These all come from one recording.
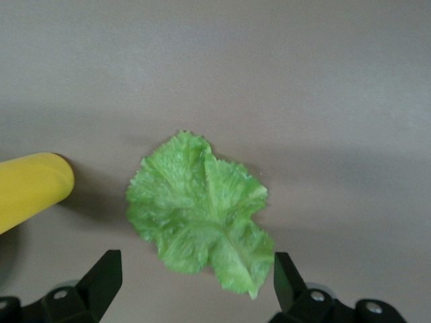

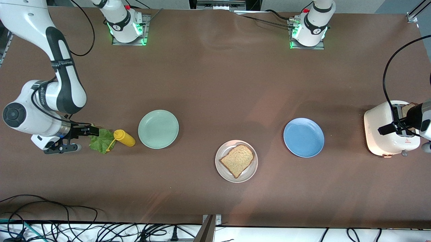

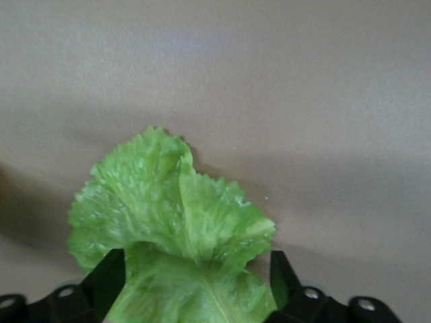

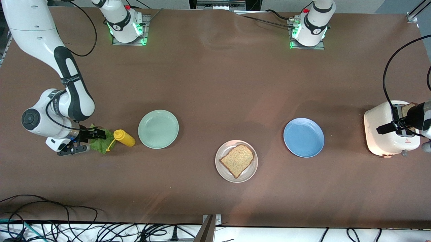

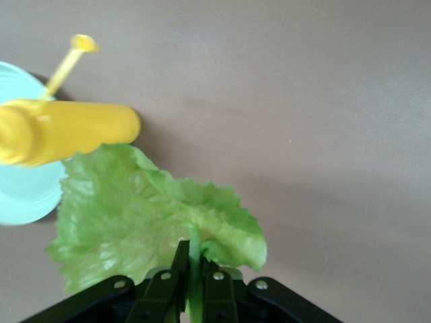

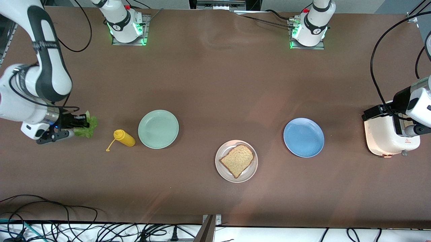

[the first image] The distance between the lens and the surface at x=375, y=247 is 24.7 centimetres.
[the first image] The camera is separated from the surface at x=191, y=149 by 22.2 centimetres.
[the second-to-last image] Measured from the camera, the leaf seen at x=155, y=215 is 16.0 centimetres away.
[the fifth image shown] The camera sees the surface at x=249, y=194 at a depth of 30.1 centimetres.
